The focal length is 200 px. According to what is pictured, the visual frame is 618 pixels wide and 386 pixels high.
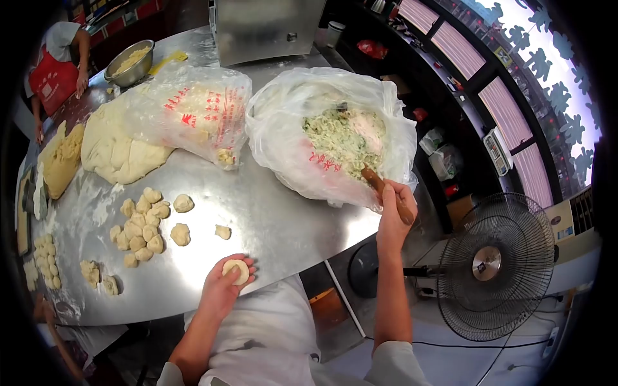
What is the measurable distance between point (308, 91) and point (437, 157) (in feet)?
5.362

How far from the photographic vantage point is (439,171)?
153.3 cm

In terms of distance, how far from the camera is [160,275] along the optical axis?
0.345m

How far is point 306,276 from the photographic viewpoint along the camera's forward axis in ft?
4.127

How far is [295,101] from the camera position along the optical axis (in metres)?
0.389

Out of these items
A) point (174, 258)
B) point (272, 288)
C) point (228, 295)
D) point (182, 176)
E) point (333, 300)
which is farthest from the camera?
point (333, 300)

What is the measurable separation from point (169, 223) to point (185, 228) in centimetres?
5.2

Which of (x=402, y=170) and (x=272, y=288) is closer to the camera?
(x=402, y=170)

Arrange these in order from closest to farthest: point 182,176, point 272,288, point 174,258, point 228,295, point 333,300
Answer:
point 228,295
point 174,258
point 182,176
point 272,288
point 333,300

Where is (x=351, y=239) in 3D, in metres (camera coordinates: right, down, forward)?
(0.116, 0.131, 0.480)

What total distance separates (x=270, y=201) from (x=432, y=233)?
170.8 cm

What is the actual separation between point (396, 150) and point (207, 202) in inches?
18.73

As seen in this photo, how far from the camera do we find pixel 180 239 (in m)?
0.374

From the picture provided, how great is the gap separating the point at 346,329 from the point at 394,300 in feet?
3.838

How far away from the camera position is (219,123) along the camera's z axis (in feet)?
1.544

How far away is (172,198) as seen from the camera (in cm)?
42.0

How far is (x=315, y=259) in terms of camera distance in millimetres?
450

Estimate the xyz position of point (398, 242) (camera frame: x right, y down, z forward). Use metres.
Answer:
(0.161, 0.096, 0.309)

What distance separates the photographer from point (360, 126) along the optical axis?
454 millimetres

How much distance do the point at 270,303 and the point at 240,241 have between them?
200 mm

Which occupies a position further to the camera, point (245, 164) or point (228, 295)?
point (245, 164)

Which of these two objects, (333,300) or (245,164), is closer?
(245,164)

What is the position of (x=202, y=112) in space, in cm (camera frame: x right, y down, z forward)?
(-27.2, -19.9, 44.4)
